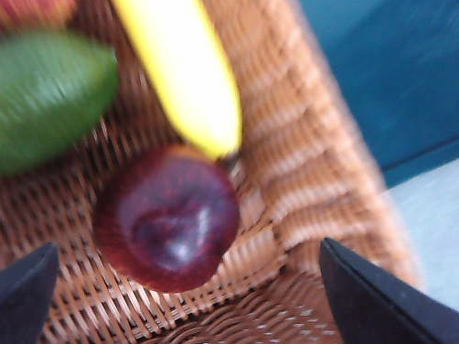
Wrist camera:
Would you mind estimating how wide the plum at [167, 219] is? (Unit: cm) Approximately 5.8cm
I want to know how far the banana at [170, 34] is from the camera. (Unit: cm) Approximately 19.4cm
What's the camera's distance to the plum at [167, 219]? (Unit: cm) Approximately 16.1cm
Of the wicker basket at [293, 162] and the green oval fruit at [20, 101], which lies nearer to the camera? The green oval fruit
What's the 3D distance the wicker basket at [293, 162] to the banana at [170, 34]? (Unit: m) Approximately 0.085m
